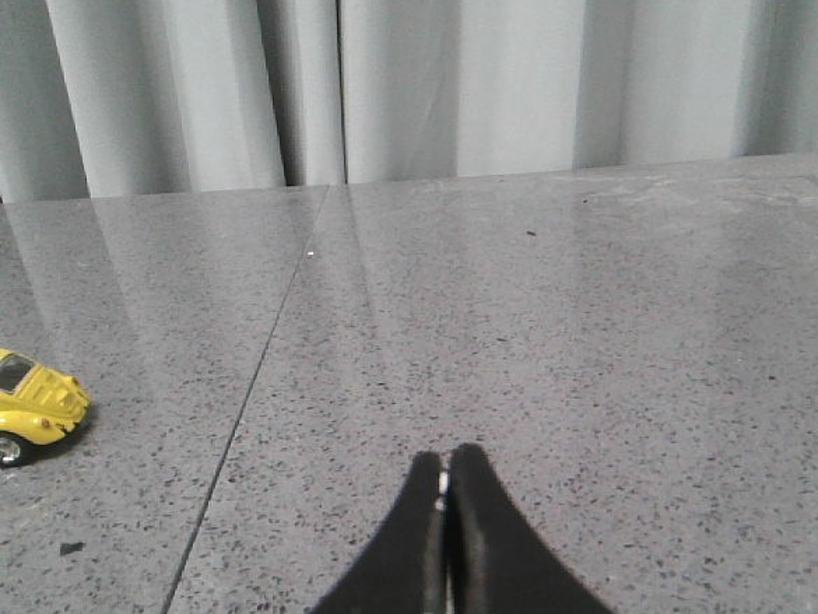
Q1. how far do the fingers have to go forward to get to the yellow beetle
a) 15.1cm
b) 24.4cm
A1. a)

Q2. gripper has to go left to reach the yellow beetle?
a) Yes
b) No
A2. a)

